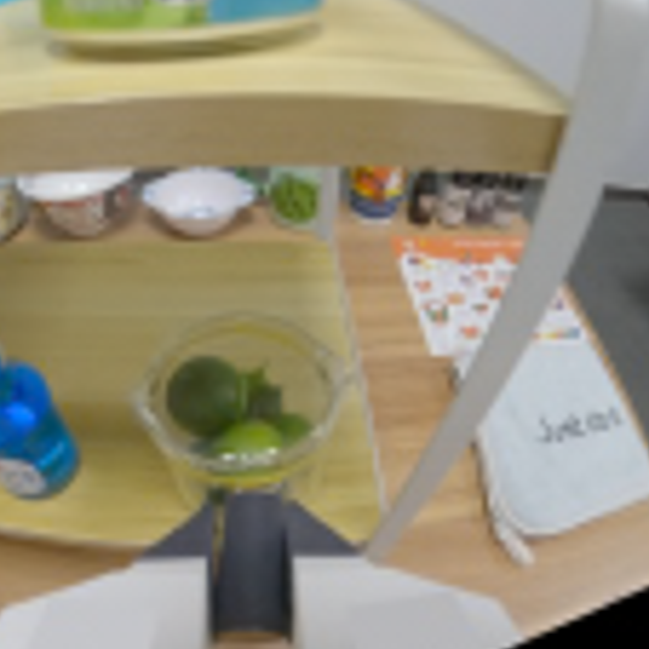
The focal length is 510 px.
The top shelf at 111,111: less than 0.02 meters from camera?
no
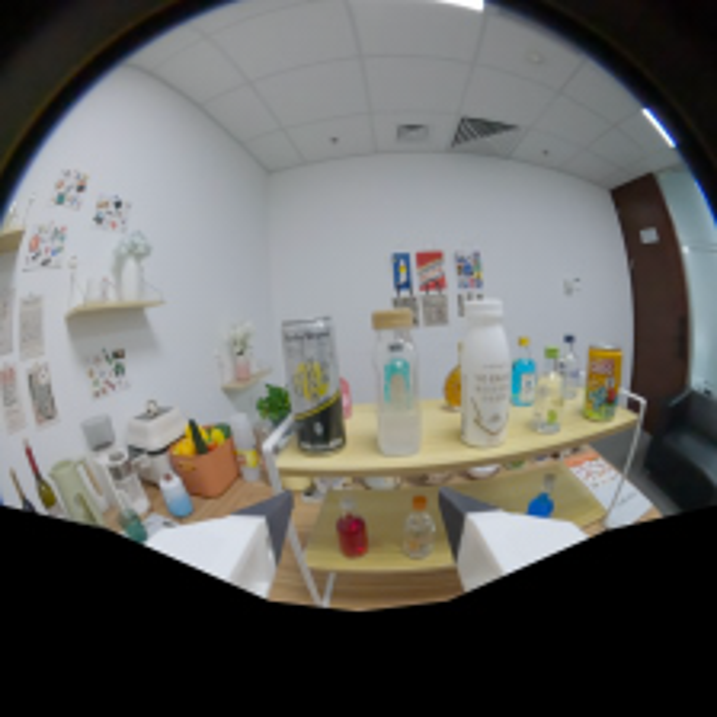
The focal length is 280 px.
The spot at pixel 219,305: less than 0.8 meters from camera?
no
